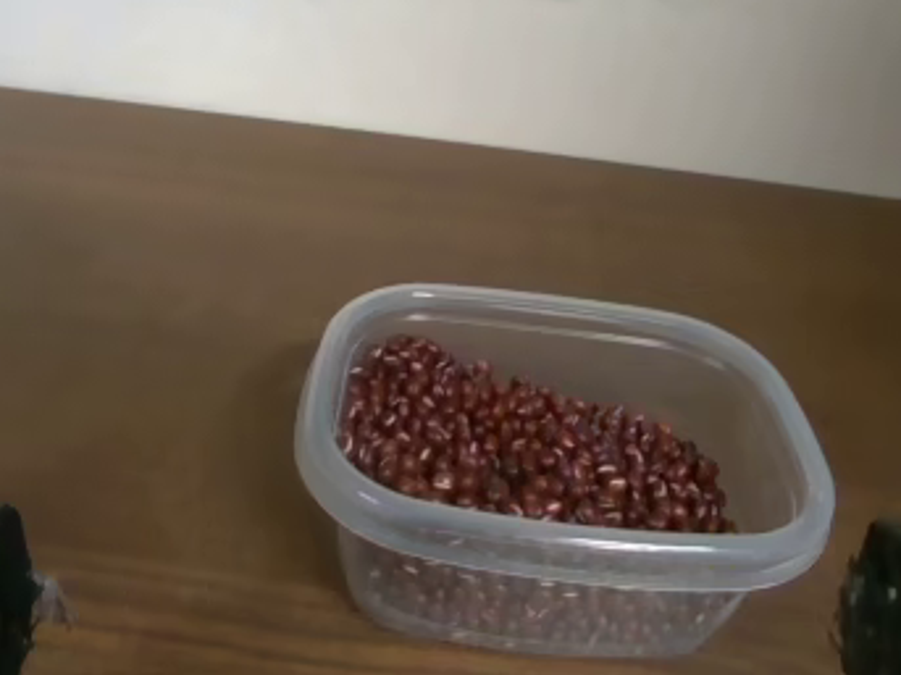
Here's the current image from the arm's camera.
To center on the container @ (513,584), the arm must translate right.
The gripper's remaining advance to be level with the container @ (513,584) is 0.107 metres.
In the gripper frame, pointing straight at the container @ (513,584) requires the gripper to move down.
